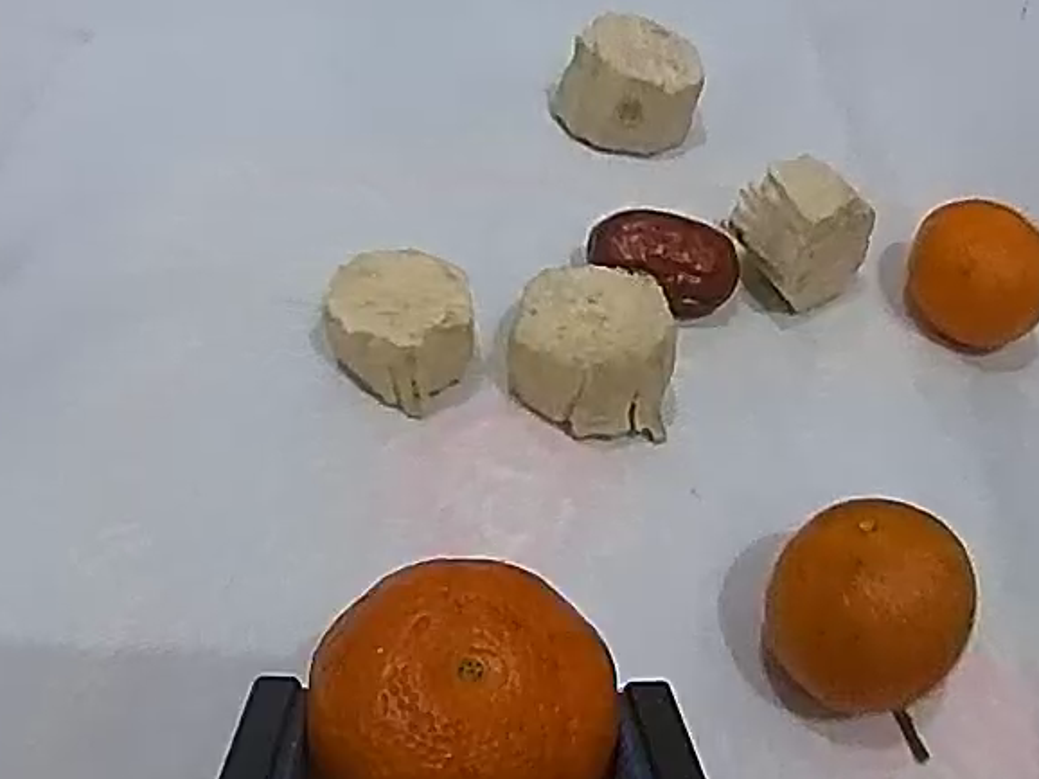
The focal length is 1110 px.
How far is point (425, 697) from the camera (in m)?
0.105
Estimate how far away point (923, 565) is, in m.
0.148
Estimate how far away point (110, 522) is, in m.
0.175
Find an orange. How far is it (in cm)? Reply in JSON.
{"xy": [466, 736], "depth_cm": 10.4}
